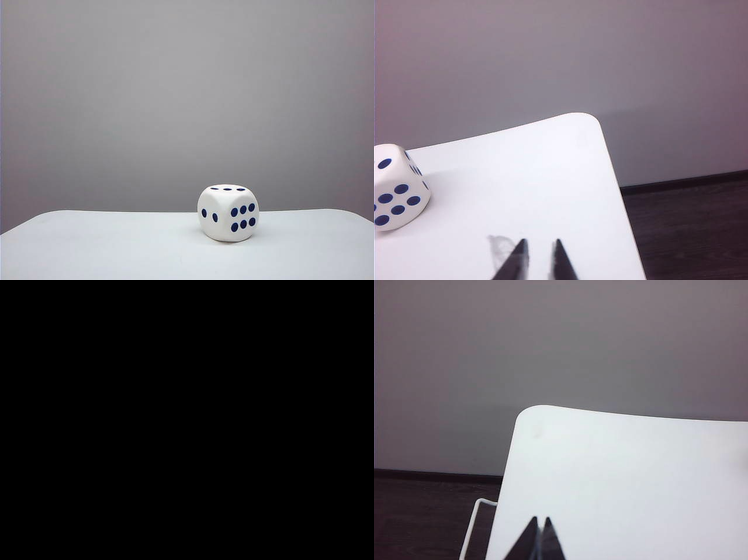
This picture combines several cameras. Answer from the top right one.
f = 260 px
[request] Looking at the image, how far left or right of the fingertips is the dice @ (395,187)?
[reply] 0.198 m to the left
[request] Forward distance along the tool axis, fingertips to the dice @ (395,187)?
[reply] 0.177 m
